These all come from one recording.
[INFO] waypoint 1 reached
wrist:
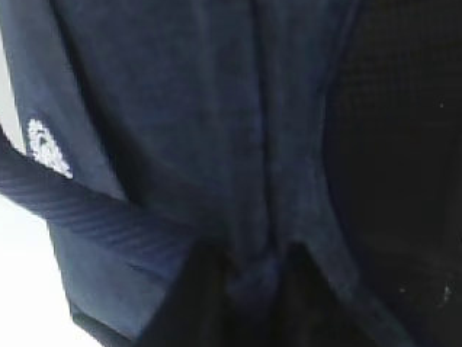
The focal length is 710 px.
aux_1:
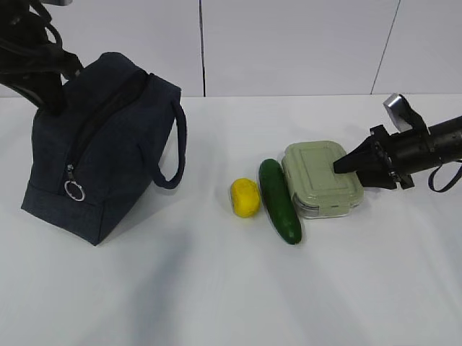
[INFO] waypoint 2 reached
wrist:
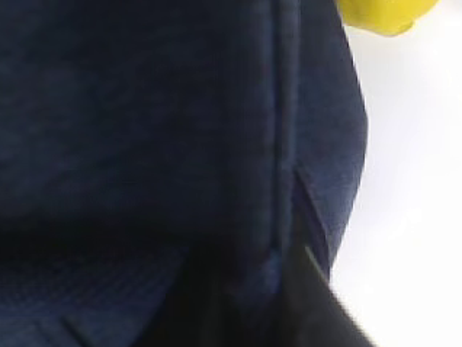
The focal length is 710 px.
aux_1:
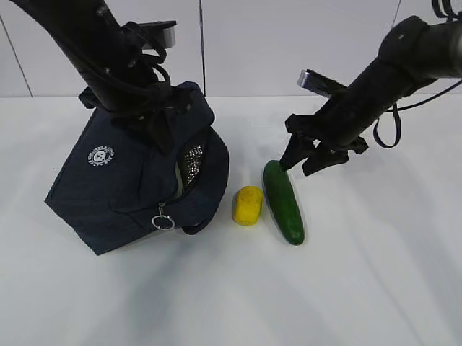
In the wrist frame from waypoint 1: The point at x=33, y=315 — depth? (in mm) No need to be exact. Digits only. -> 343
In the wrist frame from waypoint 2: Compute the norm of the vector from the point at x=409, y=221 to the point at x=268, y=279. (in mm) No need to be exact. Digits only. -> 236
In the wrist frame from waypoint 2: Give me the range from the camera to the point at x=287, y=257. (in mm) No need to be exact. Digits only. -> 111
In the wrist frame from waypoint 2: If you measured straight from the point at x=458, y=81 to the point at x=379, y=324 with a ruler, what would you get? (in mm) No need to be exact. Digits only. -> 116
